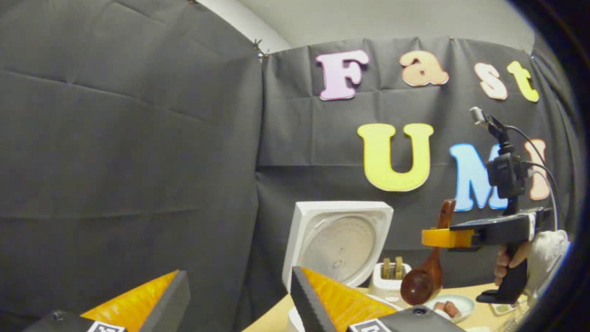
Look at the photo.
(1) Find the distance between the surface at (261, 1) and the camera.
(A) 257.0 inches (B) 83.6 inches (C) 146.5 inches (D) 450.7 inches
Solution: (B)
(2) depth from camera for the surface at (419, 109)
(A) 8.0 inches (B) 37.1 inches (C) 79.7 inches (D) 17.2 inches
Solution: (B)
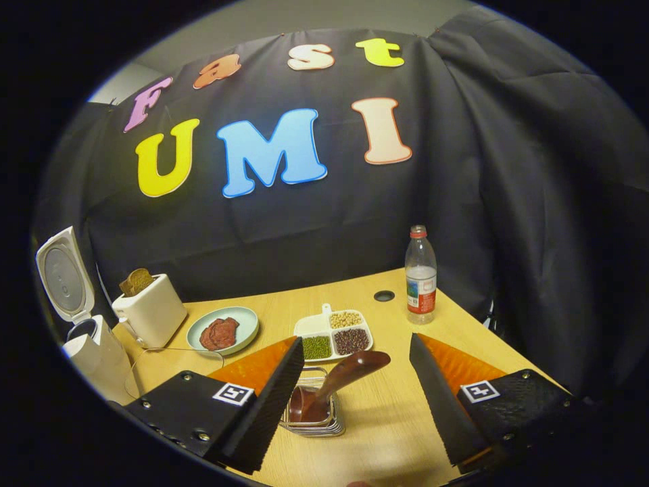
(3) Find the distance between the surface at (225, 301) and the camera.
(A) 52.6 inches (B) 25.4 inches (C) 6.0 inches (D) 12.3 inches
Solution: (B)
(4) depth from camera for the surface at (272, 230)
(A) 17.8 inches (B) 26.6 inches
Solution: (B)
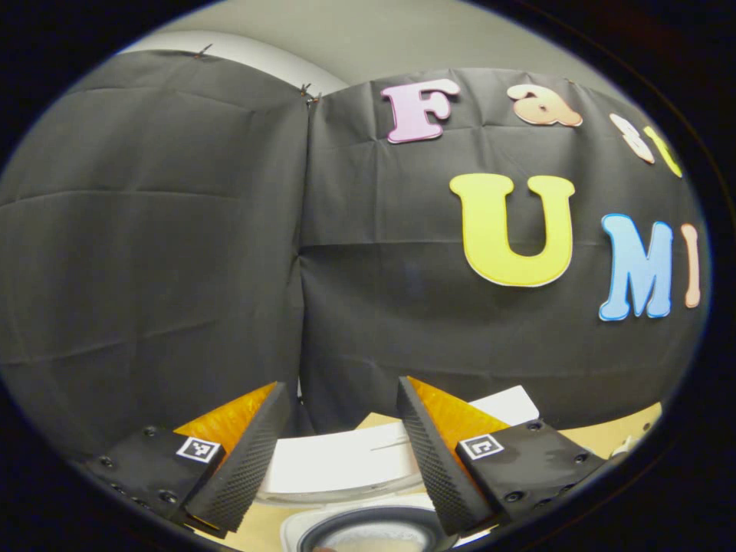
(5) Find the distance between the surface at (323, 218) and the camera.
(A) 32.5 inches (B) 21.6 inches (C) 14.4 inches (D) 48.9 inches
Solution: (A)
(6) depth from camera for the surface at (431, 110)
(A) 41.1 inches (B) 24.9 inches
Solution: (B)
